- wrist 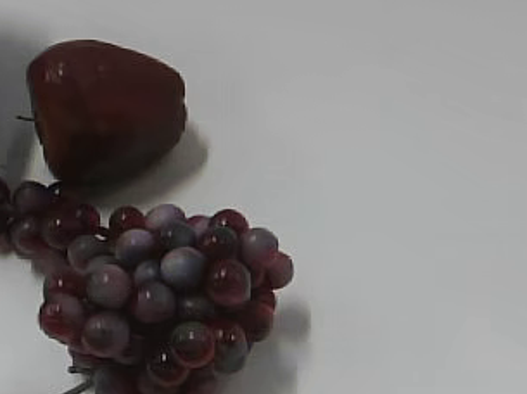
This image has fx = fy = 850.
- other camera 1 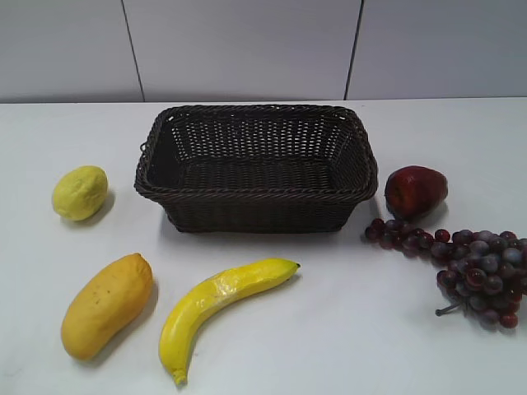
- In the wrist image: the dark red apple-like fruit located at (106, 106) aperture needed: 82mm
